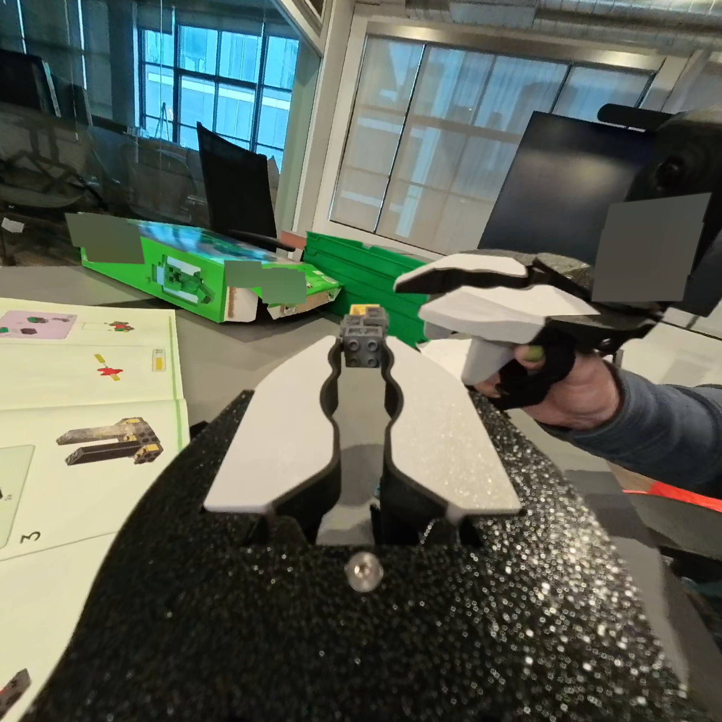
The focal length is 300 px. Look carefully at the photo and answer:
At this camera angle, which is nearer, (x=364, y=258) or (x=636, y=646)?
(x=636, y=646)

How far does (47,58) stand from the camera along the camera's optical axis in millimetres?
3647

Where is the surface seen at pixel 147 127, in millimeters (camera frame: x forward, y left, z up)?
(4197, 2957, 3238)

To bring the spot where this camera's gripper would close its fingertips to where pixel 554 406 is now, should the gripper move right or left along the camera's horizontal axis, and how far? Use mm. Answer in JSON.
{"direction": "right", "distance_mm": 140}

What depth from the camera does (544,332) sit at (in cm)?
14.3

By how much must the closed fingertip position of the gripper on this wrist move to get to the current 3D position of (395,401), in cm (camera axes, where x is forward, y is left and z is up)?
(-4.6, -1.1, -2.2)

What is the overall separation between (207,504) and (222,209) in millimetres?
1362

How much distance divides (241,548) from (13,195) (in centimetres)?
309.8

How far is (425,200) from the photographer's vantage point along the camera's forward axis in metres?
3.855

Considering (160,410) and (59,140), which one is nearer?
(160,410)

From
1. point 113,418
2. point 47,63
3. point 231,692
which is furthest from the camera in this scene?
point 47,63

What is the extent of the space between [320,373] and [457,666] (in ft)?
0.250

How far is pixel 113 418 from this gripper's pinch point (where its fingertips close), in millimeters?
174

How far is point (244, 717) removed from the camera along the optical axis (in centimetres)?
3.7

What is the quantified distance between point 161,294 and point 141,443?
11.95 inches

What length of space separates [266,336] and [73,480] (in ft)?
0.882

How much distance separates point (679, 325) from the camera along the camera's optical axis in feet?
10.600

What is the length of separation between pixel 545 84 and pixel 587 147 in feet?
5.756

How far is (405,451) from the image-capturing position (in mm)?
75

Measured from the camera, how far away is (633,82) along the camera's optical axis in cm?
290.9

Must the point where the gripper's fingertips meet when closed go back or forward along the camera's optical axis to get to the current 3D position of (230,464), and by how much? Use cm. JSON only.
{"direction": "back", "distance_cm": 7.3}

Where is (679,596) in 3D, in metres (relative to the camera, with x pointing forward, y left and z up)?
(0.211, -0.221, -0.164)

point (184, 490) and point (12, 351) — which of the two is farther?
point (12, 351)

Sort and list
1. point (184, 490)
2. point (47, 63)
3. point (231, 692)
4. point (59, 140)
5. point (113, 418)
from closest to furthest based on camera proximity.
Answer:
point (231, 692) → point (184, 490) → point (113, 418) → point (59, 140) → point (47, 63)

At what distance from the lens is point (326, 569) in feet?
0.163

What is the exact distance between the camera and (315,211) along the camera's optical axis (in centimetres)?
430.3

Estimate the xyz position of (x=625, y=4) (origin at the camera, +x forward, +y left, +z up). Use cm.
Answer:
(226.4, -197.4, 266.6)
